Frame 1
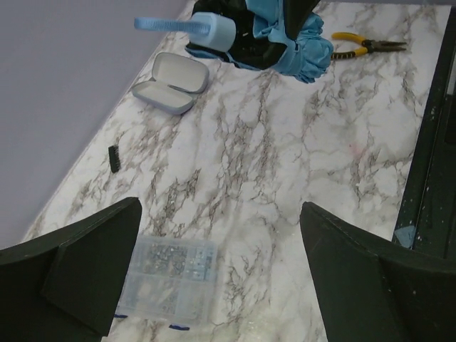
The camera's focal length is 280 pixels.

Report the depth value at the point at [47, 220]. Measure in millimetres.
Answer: 646
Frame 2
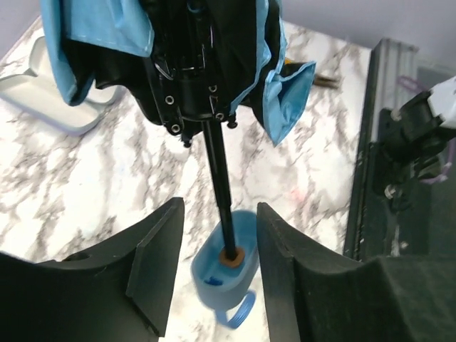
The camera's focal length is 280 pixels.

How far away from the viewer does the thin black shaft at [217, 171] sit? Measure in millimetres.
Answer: 120
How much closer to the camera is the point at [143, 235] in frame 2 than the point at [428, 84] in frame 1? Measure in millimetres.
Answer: 455
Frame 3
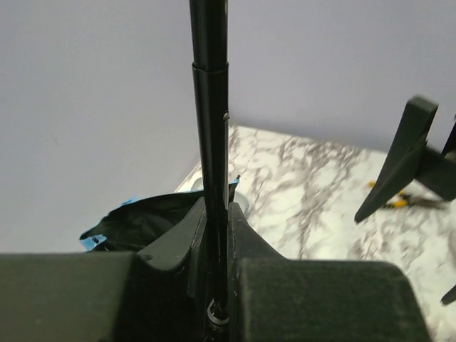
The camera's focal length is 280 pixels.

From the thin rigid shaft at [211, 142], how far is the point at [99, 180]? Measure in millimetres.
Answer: 597
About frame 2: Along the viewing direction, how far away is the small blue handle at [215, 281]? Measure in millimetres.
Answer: 147
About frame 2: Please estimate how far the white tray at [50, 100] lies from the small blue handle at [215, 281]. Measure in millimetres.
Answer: 508
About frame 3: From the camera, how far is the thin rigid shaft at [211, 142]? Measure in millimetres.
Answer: 84
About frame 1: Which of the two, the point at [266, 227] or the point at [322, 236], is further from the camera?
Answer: point at [266, 227]
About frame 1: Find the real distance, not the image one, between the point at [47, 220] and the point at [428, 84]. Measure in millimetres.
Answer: 875
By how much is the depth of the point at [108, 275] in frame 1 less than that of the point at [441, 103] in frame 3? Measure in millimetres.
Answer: 541
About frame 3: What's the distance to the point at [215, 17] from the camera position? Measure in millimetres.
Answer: 60
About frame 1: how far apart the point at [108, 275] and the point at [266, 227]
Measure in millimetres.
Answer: 415
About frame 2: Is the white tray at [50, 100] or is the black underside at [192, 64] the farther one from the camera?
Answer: white tray
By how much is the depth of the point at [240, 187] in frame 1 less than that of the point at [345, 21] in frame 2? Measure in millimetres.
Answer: 102
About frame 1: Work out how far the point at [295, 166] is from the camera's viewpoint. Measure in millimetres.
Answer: 544
